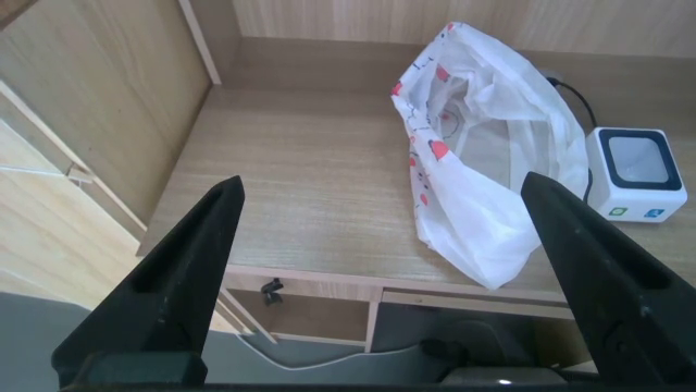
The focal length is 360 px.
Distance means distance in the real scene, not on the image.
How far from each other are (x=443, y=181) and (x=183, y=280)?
36.3 cm

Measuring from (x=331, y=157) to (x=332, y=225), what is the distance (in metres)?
0.117

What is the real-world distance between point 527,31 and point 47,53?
708mm

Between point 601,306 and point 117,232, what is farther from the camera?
point 117,232

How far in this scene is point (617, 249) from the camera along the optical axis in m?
0.089

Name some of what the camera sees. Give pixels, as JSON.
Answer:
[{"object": "bag", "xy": [477, 162]}]

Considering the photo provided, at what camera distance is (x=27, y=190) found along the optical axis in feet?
1.422

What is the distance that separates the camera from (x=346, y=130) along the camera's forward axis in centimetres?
57.4

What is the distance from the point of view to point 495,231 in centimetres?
37.3

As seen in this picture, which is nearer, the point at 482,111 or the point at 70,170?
the point at 70,170

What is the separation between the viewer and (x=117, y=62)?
1.409ft

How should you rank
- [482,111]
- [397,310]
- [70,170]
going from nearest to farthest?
1. [70,170]
2. [482,111]
3. [397,310]

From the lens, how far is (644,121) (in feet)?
1.930

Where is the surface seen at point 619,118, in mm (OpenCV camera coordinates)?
(447, -141, 593)

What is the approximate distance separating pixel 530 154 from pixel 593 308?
49.3 centimetres

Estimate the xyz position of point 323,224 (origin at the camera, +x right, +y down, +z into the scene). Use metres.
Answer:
(-0.033, 0.029, 0.480)

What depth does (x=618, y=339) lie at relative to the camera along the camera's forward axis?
0.081 meters

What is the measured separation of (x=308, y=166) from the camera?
0.534 meters
